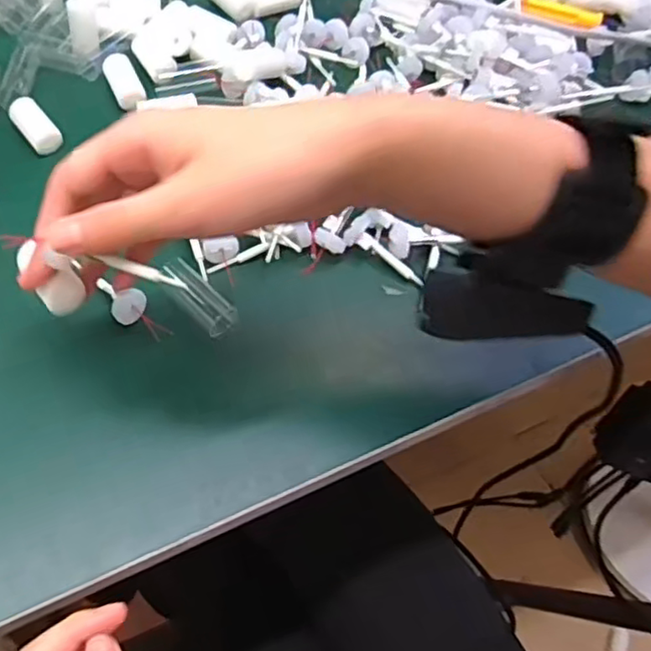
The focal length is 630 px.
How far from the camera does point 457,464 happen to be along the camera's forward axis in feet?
4.273

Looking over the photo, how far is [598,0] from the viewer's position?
24.89 inches

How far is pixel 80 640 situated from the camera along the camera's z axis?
0.232 metres

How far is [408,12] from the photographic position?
55.1 cm

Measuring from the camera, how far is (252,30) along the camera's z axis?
49.8 cm

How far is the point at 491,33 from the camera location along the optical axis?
53.5 cm

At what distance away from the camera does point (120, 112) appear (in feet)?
1.437

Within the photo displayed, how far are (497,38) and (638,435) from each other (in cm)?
38.9

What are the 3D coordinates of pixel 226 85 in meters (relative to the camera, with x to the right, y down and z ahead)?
(-0.078, -0.175, 0.472)

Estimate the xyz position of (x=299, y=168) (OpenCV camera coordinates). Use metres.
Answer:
(-0.013, -0.057, 0.239)

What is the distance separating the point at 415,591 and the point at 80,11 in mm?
507

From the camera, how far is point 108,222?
23.3cm

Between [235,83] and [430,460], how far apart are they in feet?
3.283

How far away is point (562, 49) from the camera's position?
553 millimetres

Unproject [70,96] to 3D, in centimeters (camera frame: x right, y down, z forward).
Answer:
(-18.8, -16.7, 44.0)
